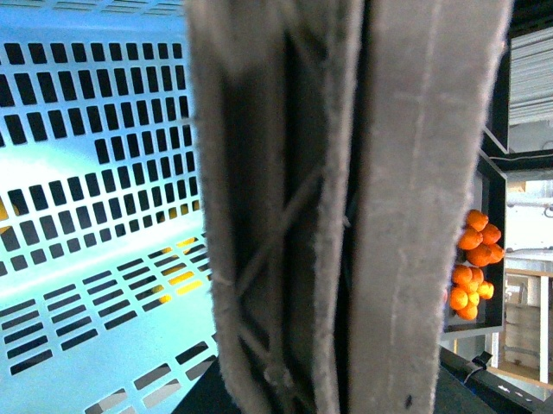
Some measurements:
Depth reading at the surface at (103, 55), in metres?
approx. 0.266 meters
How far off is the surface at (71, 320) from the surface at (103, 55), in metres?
approx. 0.209 meters
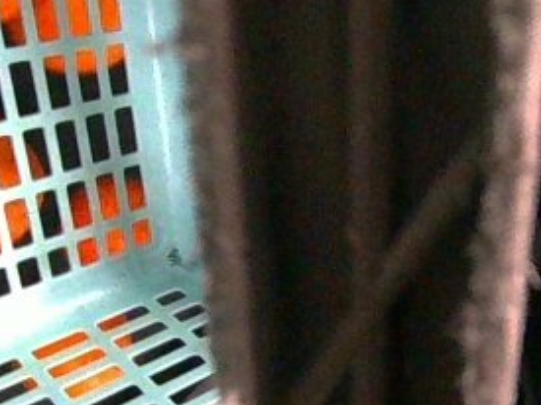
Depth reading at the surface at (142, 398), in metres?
approx. 0.304 meters
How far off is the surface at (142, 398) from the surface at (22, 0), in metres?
approx. 0.154 meters
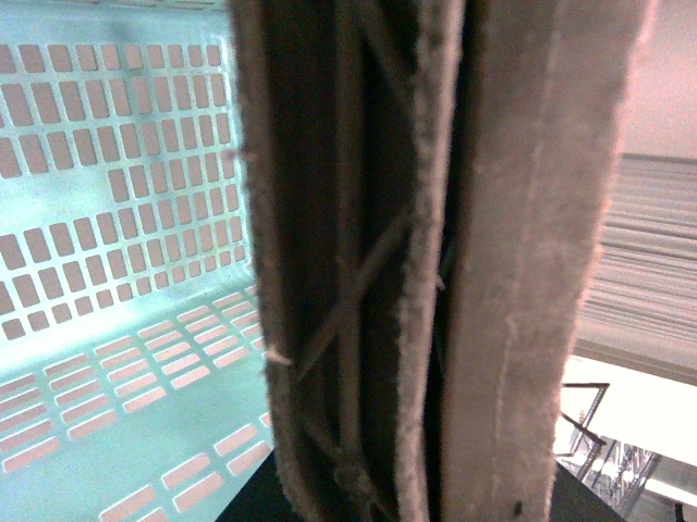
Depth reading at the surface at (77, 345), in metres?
approx. 0.294 meters
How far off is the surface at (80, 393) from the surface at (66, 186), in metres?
approx. 0.127 meters
